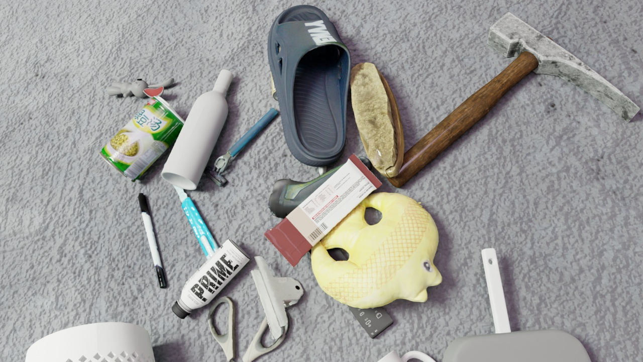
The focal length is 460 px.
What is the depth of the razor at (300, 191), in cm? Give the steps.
Edges: (269, 209), (365, 157)
Physical span across the view ≈ 14.8 cm
Span in the image = √((365 − 269)² + (209 − 157)²) = 109 px
Depth = focal length × physical span ÷ span in the image = 460 × 14.8 ÷ 109 = 62.5 cm
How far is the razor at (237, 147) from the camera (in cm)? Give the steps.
Edges: (278, 112), (211, 179)
Physical span across the view ≈ 14.1 cm
Span in the image = √((278 − 211)² + (179 − 112)²) = 95 px
Depth = focal length × physical span ÷ span in the image = 460 × 14.1 ÷ 95 = 68.3 cm
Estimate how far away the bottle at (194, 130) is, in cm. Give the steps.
Edges: (227, 70), (176, 185)
Physical span across the view ≈ 18.9 cm
Span in the image = √((227 − 176)² + (185 − 70)²) = 126 px
Depth = focal length × physical span ÷ span in the image = 460 × 18.9 ÷ 126 = 69.0 cm
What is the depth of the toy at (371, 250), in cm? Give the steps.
Edges: (311, 249), (436, 249)
Physical span across the view ≈ 15.4 cm
Span in the image = 436 − 311 = 125 px
Depth = focal length × physical span ÷ span in the image = 460 × 15.4 ÷ 125 = 56.7 cm
